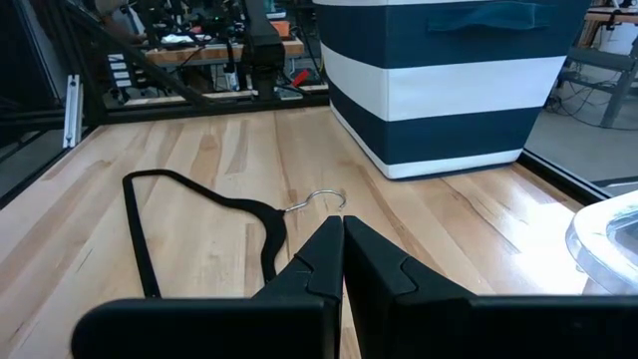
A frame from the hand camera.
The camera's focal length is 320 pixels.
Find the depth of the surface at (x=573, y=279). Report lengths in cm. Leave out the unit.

29.6

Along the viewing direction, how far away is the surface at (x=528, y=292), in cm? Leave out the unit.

28.6

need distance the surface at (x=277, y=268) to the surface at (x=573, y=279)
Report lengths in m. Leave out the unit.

0.276

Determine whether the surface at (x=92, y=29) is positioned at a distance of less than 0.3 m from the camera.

No.

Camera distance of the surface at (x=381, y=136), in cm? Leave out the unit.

43.1

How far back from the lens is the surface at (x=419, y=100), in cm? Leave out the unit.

40.3

